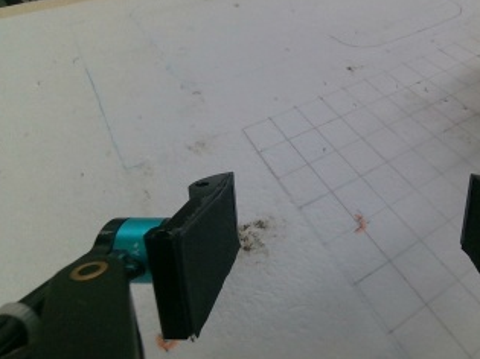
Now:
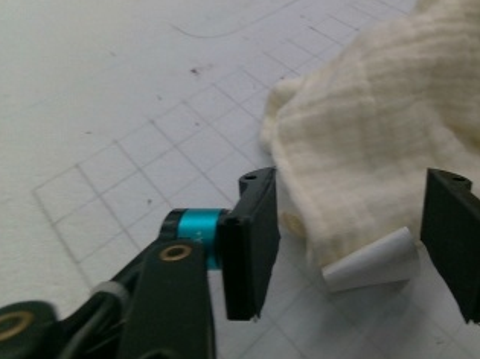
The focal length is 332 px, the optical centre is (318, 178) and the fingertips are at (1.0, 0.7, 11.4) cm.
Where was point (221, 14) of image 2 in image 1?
[367, 31]
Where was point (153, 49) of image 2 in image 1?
[317, 49]
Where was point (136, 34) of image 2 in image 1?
[303, 37]
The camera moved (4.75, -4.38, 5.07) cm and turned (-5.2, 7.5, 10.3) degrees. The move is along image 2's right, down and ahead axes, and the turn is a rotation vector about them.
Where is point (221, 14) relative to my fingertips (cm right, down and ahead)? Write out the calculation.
In image 1: (367, 31)
Lens distortion: small
Corrected for the turn = (367, 31) rotated by (5.2, -7.5, -10.3) degrees = (294, -8)
Shift in x = 294 - 221 = 73 px
Pixels from centre = 294 - 318 = -24 px
Depth = (focal length * move right - pixels from centre * move ahead) / shift = (332 * 4.75 - (-24) * 5.07) / 73 = (1577 - (-121.68)) / 73 = 1698.68 / 73 = 23.3 cm
Right of the camera = (x - centre x) * depth / focal length = (221 - 318) * 23.3 / 332 = -6.8 cm
Down from the camera = (y - centre y) * depth / focal length = (14 - 178) * 23.3 / 332 = -11.5 cm
From the fingertips = (right, down, depth) - fingertips = (-6.8, -11.5, 23.3) - (1.0, 0.7, 11.4) = (-7.8, -12.2, 11.9) cm
If I closed now, would that point be between the fingertips? no
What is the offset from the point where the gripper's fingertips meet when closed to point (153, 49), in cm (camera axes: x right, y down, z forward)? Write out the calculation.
In image 1: (317, 49)
Lens distortion: small
Corrected for the turn = (317, 49) rotated by (5.2, -7.5, -10.3) degrees = (245, 17)
Shift in x = 245 - 153 = 92 px
Pixels from centre = 245 - 318 = -73 px
Depth = (focal length * move right - pixels from centre * move ahead) / shift = (332 * 4.75 - (-73) * 5.07) / 92 = (1577 - (-370.11)) / 92 = 1947.11 / 92 = 21.2 cm
Right of the camera ~ -10.7 cm
Down from the camera ~ -8.3 cm
From the fingertips = (right, down, depth) - fingertips = (-10.7, -8.3, 21.2) - (1.0, 0.7, 11.4) = (-11.7, -9.0, 9.8) cm
If I closed now, would that point be between the fingertips? no
